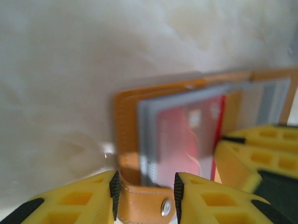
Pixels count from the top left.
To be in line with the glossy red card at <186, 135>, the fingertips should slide 2.4cm right.
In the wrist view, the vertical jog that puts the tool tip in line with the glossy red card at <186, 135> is 1.1cm up.
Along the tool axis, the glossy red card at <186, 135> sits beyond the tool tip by 2.5cm.
